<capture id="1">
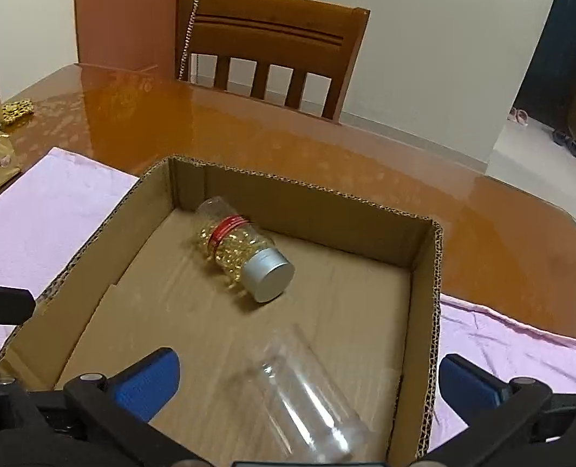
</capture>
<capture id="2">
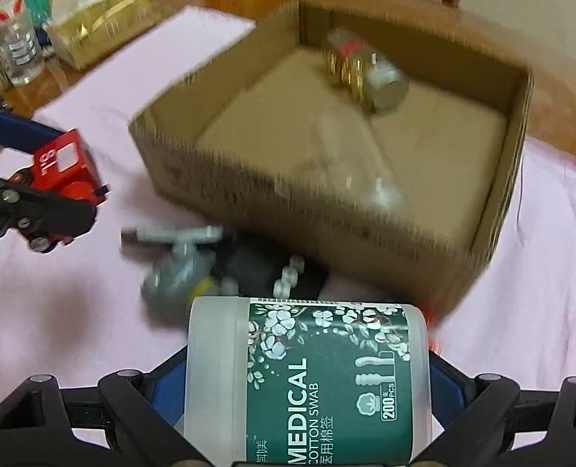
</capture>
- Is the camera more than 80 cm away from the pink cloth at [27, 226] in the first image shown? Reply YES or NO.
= NO
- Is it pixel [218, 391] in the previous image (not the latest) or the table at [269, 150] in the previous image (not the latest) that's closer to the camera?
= pixel [218, 391] in the previous image (not the latest)
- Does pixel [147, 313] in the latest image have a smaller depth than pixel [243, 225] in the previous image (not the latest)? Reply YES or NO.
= YES
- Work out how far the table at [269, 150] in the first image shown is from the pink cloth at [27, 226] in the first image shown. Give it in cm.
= 30.5
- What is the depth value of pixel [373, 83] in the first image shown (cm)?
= 196.1
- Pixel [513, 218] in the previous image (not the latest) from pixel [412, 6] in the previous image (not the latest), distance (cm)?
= 158.7
